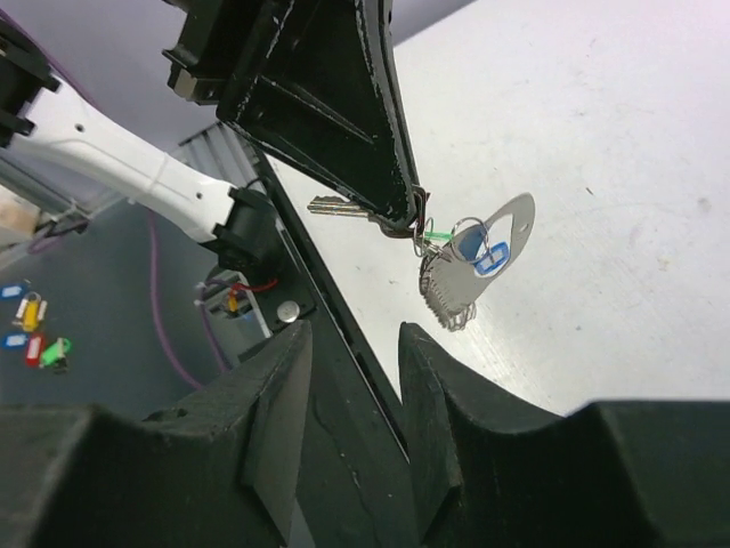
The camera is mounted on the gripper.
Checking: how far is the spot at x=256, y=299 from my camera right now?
61.7 cm, roughly.
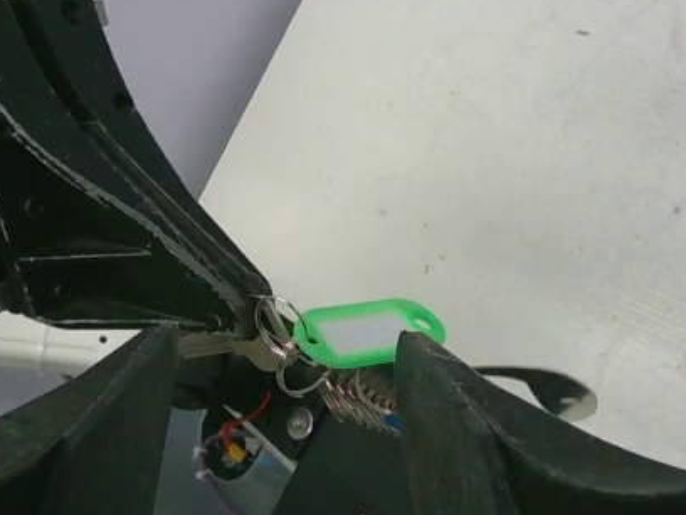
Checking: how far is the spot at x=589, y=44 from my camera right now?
56.2 cm, roughly.
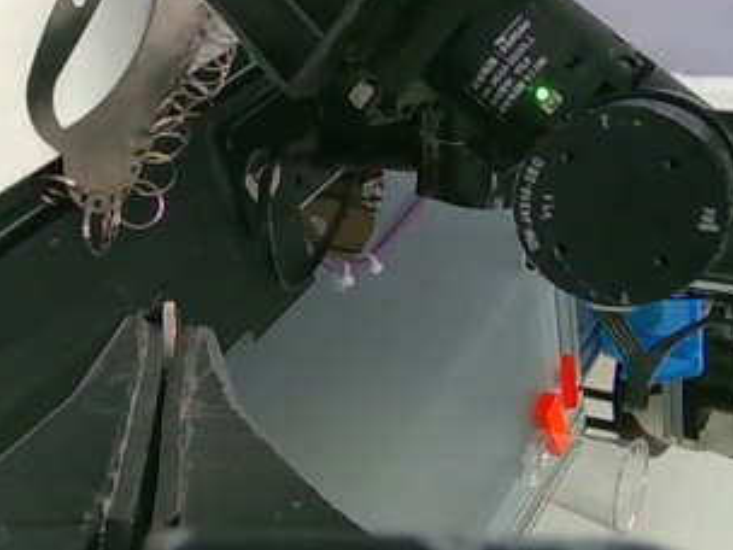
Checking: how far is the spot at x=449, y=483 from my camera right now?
81.5 cm, roughly.
